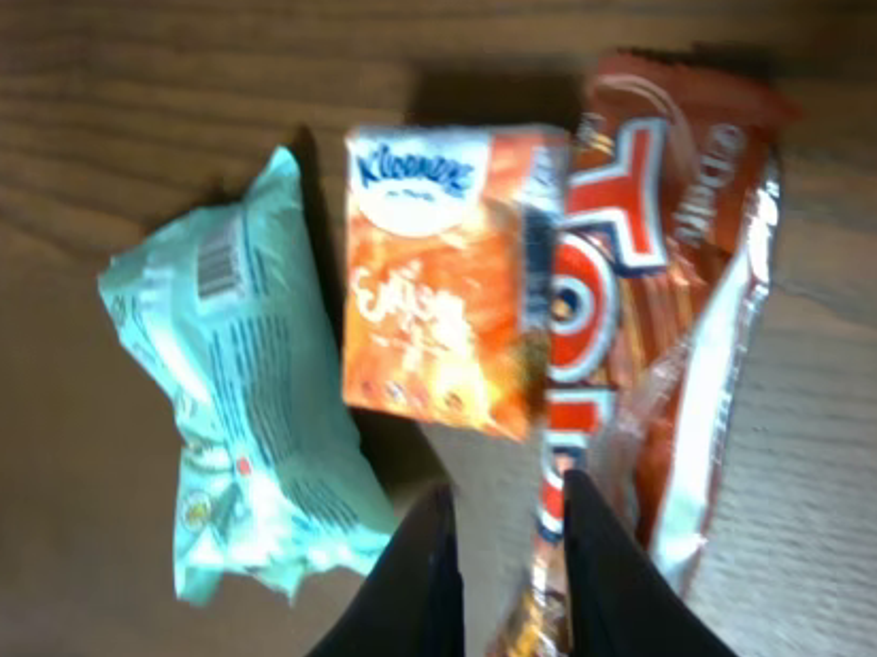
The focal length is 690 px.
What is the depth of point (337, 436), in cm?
20.1
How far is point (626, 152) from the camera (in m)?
0.143
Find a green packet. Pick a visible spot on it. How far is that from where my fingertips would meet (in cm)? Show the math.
Where the fingertips would meet: pixel (488, 537), depth ~ 9.5 cm
Green packet: pixel (286, 517), depth ~ 18.3 cm
Forward = object depth - fingertip depth = 18.3 - 9.5 = 8.8 cm
Right of the fingertips ~ -5.4 cm
Down from the fingertips ~ 2.7 cm
Straight-line distance = sqrt(forward**2 + right**2 + down**2) = sqrt(8.8**2 + (-5.4)**2 + 2.7**2) = 10.7 cm
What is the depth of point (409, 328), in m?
0.163
